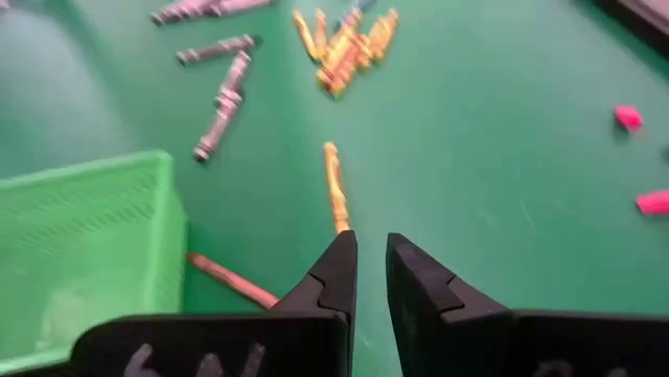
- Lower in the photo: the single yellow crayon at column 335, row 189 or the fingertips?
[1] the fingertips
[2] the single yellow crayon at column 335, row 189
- 1
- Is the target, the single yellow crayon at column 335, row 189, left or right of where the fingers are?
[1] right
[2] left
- 2
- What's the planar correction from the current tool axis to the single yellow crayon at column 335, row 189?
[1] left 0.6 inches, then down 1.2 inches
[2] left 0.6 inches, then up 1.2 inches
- 1
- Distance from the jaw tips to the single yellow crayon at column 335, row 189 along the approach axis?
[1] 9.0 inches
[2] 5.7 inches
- 2
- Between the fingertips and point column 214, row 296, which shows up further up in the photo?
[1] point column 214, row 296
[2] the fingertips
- 2
